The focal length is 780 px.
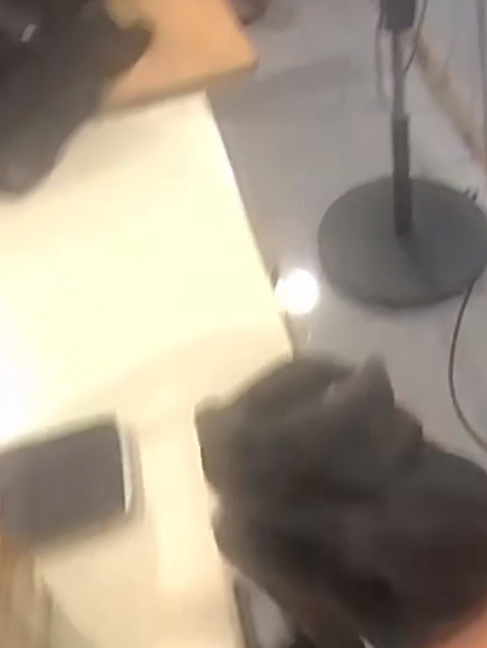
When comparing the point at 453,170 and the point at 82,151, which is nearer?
the point at 82,151

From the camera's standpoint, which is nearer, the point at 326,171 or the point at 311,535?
the point at 311,535

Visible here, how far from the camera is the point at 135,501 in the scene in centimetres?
55.9

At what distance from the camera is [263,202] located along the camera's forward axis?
173.0cm

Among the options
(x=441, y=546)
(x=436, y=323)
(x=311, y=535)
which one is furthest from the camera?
(x=436, y=323)

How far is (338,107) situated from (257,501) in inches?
56.04

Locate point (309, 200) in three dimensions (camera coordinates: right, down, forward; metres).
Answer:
(0.150, -0.281, 1.765)

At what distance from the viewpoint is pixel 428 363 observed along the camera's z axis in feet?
5.194

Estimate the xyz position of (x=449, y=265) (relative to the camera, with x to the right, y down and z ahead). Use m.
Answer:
(0.430, -0.119, 1.595)

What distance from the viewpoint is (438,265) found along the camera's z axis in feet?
5.231

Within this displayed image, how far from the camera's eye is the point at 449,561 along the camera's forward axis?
15.85 inches

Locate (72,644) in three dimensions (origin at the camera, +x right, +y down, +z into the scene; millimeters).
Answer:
(-97, 185, 516)

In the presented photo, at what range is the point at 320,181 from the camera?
1764 mm

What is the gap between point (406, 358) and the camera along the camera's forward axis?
158.2 centimetres

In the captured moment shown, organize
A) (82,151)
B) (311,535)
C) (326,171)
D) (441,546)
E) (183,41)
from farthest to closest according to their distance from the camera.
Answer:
(326,171) > (183,41) > (82,151) > (311,535) > (441,546)

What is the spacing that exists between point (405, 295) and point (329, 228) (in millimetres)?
212

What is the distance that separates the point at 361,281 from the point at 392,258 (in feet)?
0.269

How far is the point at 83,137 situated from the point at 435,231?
38.17 inches

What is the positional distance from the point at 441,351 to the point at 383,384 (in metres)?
1.040

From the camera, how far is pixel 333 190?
177.8 centimetres

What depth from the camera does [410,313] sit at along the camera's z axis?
159.0 cm

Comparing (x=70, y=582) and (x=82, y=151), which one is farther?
(x=82, y=151)

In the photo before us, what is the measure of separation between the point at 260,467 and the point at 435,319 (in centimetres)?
116.4
